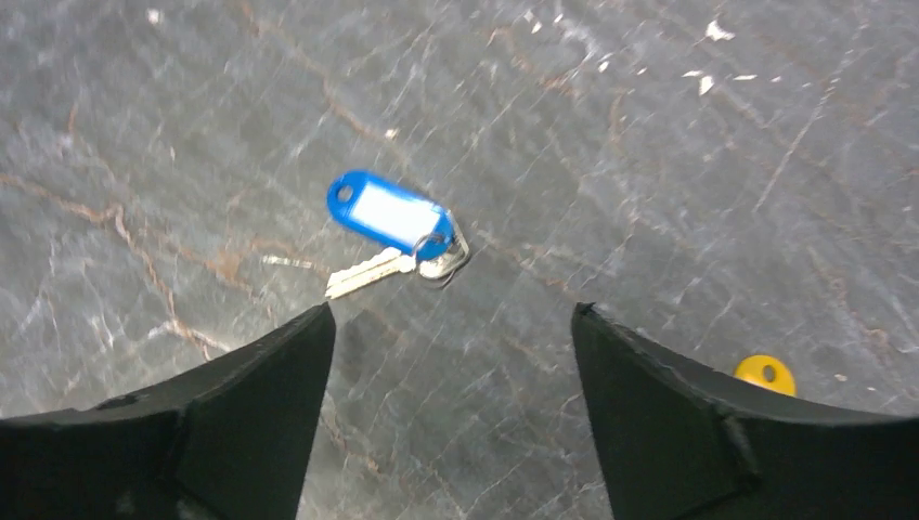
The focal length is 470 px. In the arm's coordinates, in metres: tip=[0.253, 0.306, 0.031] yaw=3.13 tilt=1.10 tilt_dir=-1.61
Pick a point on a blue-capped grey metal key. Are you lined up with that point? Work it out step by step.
Blue-capped grey metal key: pixel (391, 216)
Where the gripper would land if lowered straight down: (449, 319)
Offset right in the picture ≈ -0.021 m
Offset up in the picture ≈ 0.037 m
Picture right, in the arm's axes = (cos(yaw), sin(yaw)) = (cos(3.13), sin(3.13)) = (-1.000, 0.012)
Picture up, in the arm's axes = (-sin(yaw), cos(yaw)) = (-0.012, -1.000)
Move = offset right × picture right + offset up × picture up = -0.021 × (-1.000, 0.012) + 0.037 × (-0.012, -1.000) = (0.021, -0.037) m
New position = tip + move = (0.253, 0.306) + (0.021, -0.037) = (0.274, 0.269) m
Length of the move = √(0.021² + (-0.037)²) = 0.043 m
Lined up (within 0.02 m)? 0.043 ≥ 0.02, so no
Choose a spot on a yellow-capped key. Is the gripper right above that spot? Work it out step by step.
Yellow-capped key: pixel (764, 373)
Where the gripper would land if lowered straight down: (449, 319)
Offset right in the picture ≈ 0.114 m
Offset up in the picture ≈ -0.019 m
Picture right, in the arm's axes = (cos(yaw), sin(yaw)) = (cos(3.13), sin(3.13)) = (-1.000, 0.012)
Picture up, in the arm's axes = (-sin(yaw), cos(yaw)) = (-0.012, -1.000)
Move = offset right × picture right + offset up × picture up = 0.114 × (-1.000, 0.012) + (-0.019) × (-0.012, -1.000) = (-0.114, 0.020) m
New position = tip + move = (0.253, 0.306) + (-0.114, 0.020) = (0.139, 0.326) m
Length of the move = √((-0.114)² + 0.020²) = 0.116 m
Lined up (within 0.02 m)? 0.116 ≥ 0.02, so no
